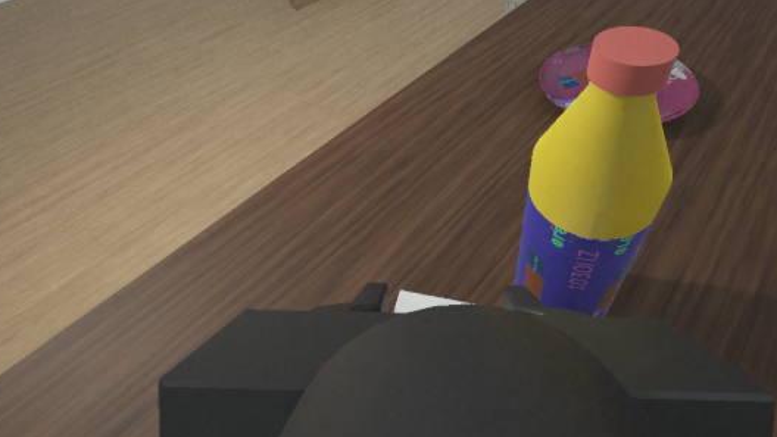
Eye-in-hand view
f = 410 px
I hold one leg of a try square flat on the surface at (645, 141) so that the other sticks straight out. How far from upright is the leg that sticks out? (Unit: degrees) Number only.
65
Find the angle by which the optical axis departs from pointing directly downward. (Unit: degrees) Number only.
40
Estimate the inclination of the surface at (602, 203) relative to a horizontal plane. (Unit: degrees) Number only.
66
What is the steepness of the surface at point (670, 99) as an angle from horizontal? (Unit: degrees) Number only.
21
